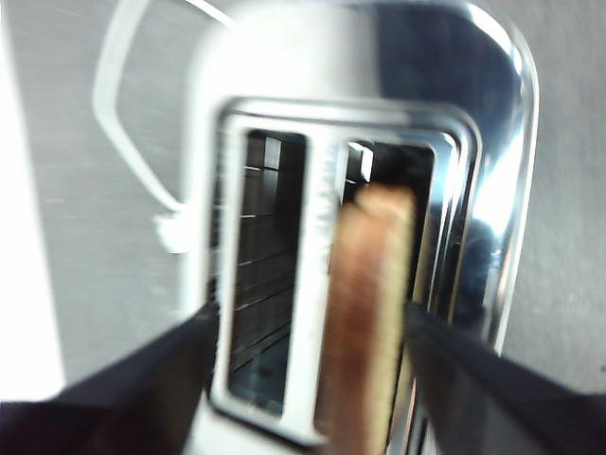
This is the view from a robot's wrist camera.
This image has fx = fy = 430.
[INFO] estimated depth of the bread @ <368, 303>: 0.18m
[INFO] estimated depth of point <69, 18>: 0.49m
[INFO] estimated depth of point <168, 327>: 0.51m
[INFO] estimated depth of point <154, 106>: 0.46m
